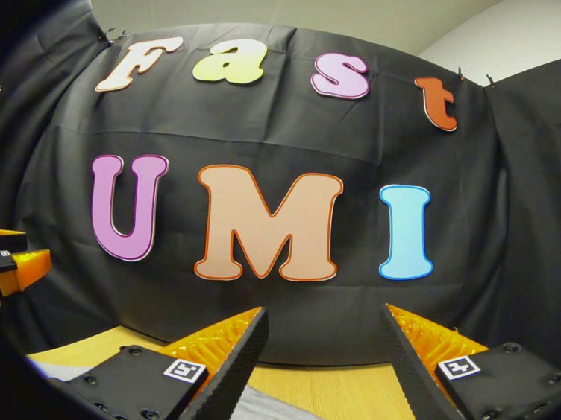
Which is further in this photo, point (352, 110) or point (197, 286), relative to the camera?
point (352, 110)

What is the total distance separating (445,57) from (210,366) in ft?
7.406

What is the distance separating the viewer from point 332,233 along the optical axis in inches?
24.96

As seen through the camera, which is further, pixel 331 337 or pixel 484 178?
pixel 484 178

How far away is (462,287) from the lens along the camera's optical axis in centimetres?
59.5

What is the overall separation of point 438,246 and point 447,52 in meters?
1.869

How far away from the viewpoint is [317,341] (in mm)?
587

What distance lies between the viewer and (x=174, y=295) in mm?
584

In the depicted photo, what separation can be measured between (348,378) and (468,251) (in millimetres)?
614

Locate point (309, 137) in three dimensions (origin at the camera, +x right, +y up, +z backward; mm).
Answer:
(76, 233, -644)

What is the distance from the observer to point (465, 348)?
7.2 centimetres

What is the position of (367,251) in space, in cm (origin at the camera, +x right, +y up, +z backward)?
(24.3, -13.5, -63.7)

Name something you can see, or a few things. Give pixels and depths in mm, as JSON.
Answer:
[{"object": "tabletop", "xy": [330, 383], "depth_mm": 500}]

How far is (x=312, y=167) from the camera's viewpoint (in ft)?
2.094

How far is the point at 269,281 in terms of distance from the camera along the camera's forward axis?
0.610 metres

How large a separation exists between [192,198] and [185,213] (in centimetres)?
4.7

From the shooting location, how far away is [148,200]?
1.795ft
